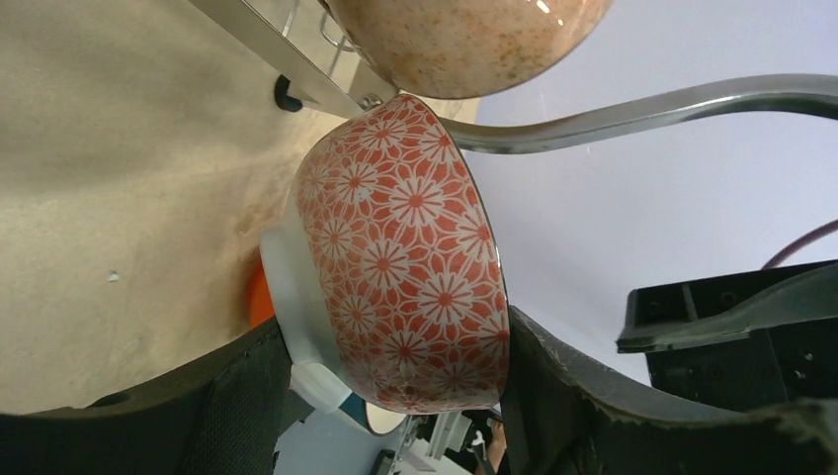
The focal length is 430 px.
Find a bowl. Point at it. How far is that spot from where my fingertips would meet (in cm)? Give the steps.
Where the fingertips would meet: at (403, 313), depth ≈ 14.8 cm
Bowl: at (379, 249), depth ≈ 11.0 cm
Ahead = object depth − fingertip depth = 11.0 − 14.8 = -3.8 cm
Right of the fingertips ≈ -0.4 cm
Down from the fingertips ≈ -2.3 cm
Straight-line distance = √(ahead² + right² + down²) = √((-3.8)² + (-0.4)² + (-2.3)²) = 4.5 cm
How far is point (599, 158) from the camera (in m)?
0.611
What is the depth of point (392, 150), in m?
0.117
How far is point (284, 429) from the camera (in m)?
0.394
